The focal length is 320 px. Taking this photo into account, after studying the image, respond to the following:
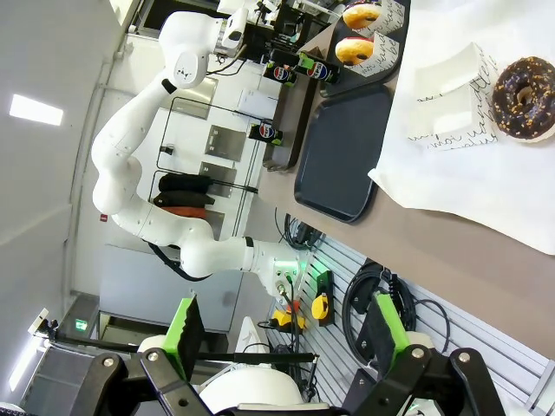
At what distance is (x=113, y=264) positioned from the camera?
3605mm

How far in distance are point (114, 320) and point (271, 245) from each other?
12.479 feet

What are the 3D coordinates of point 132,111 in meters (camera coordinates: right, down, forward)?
(-0.333, -0.253, 0.672)

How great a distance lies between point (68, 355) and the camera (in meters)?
2.427

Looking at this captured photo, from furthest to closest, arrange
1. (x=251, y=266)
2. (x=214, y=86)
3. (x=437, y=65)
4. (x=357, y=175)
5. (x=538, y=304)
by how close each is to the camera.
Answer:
(x=214, y=86)
(x=251, y=266)
(x=357, y=175)
(x=437, y=65)
(x=538, y=304)

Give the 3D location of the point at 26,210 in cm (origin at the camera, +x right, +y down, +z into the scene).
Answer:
(-225.1, -7.0, 227.3)

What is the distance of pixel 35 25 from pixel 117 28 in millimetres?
1797

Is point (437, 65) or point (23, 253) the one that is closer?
point (437, 65)

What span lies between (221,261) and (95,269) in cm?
363.2

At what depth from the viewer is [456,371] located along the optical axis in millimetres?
78

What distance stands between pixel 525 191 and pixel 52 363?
3391mm

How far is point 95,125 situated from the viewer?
138.35 inches

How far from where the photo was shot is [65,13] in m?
1.984

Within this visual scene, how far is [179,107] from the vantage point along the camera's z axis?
3.635m

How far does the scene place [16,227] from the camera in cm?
213.9

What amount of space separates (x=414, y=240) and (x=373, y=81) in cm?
31.6

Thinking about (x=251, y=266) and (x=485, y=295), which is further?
(x=251, y=266)

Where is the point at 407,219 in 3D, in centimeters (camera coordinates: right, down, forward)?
(17.7, 0.2, 39.2)

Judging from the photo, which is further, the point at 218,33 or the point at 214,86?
the point at 214,86

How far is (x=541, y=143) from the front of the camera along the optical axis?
0.208 meters

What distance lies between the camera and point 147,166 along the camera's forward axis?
12.217 ft

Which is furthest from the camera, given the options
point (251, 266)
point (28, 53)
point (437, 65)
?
point (28, 53)

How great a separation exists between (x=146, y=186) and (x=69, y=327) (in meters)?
2.015
